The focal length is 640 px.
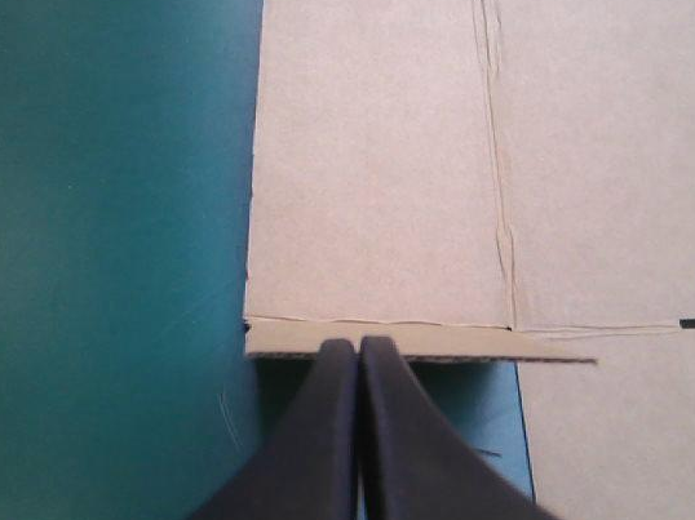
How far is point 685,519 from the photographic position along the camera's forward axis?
0.209 meters

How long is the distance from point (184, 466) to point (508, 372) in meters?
0.113

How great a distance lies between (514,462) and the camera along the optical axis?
215mm

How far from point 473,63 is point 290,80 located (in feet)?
0.282

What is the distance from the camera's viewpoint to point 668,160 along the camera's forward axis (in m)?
0.272

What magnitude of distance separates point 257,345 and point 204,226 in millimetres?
55

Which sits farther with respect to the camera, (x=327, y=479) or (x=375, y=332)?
(x=375, y=332)

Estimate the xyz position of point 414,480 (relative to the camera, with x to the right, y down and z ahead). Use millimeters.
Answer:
(7, 25, 74)

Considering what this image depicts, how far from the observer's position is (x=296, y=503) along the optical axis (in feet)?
0.230

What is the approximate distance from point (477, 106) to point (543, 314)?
100mm

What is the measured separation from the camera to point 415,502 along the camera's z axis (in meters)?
0.070

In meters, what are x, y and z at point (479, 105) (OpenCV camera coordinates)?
(0.059, -0.070, 0.282)

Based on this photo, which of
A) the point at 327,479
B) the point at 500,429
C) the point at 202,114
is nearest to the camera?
the point at 327,479

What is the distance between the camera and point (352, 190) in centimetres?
26.0

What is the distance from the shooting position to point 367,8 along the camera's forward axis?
12.11 inches

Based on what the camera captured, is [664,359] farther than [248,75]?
No

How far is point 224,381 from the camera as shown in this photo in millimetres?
222

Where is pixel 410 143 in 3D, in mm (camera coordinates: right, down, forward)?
(27, -50, 271)

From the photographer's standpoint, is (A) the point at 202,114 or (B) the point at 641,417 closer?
(B) the point at 641,417

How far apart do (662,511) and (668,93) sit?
18.1 cm

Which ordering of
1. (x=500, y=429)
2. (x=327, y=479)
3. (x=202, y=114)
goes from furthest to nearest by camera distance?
(x=202, y=114), (x=500, y=429), (x=327, y=479)

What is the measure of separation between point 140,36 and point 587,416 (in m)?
0.247

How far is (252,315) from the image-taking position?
233mm
